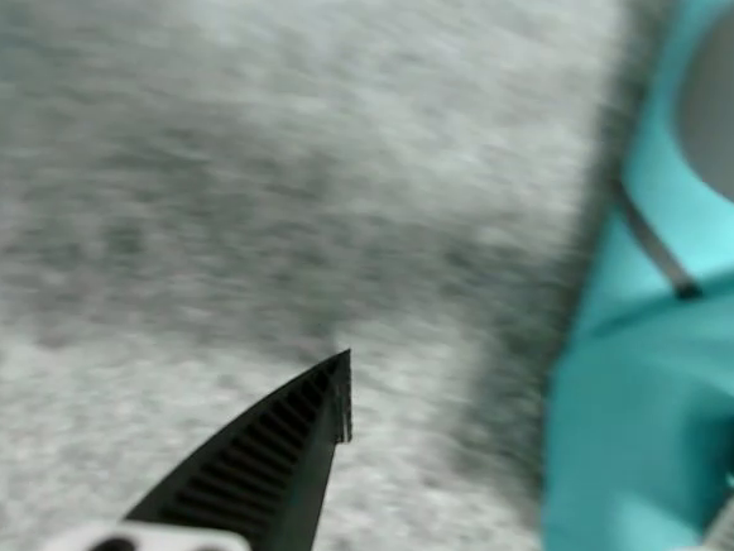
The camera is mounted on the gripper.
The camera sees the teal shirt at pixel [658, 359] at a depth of 103mm.
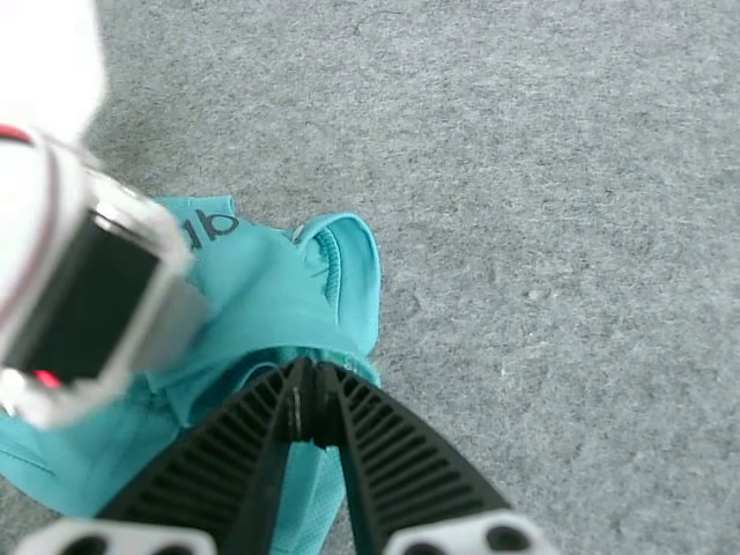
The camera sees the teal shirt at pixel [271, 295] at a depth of 166mm.
